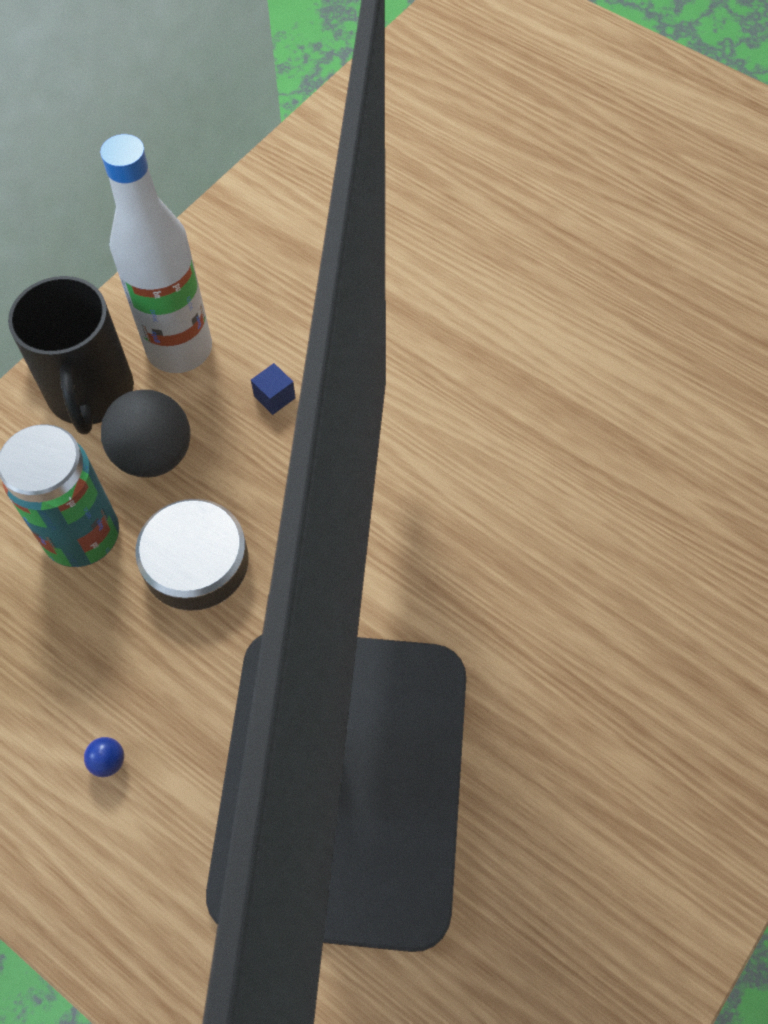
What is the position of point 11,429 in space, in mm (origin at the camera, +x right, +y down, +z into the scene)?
(-320, -71, 924)

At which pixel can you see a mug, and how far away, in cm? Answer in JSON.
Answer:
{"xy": [76, 368], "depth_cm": 85.5}

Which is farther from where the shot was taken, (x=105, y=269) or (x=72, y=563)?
(x=105, y=269)

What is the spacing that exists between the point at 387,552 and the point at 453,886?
0.263 m

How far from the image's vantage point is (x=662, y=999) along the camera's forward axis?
2.353 ft

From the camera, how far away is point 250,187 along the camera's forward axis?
1050 millimetres

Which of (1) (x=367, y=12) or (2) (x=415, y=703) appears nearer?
(1) (x=367, y=12)

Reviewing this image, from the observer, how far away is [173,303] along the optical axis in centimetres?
86.9

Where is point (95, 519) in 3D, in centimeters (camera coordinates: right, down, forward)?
(-21.9, 0.6, 81.7)

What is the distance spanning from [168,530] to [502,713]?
29.3 centimetres

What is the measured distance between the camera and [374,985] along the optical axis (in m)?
0.722

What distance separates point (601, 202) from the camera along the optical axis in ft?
3.411

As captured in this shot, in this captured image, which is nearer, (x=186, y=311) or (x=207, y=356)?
(x=186, y=311)

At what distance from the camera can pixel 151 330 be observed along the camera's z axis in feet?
2.945

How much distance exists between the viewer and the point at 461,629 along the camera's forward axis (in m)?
0.838

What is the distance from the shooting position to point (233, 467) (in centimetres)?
90.6

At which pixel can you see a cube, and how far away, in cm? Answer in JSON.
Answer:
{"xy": [273, 388], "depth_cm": 91.1}

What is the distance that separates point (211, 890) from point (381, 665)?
0.656ft

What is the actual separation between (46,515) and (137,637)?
4.86 inches
